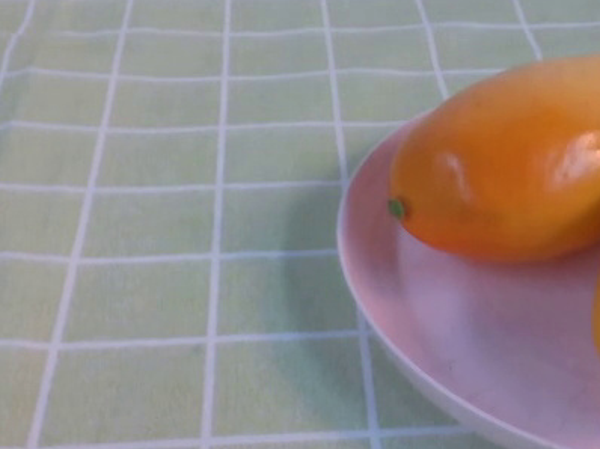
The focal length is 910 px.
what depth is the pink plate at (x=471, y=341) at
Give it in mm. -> 287
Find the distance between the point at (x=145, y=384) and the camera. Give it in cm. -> 28.1
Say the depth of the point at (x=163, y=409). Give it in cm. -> 27.4
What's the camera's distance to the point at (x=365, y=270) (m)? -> 0.308
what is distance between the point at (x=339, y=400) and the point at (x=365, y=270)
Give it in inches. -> 2.0
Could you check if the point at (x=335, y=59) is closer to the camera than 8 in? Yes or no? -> No
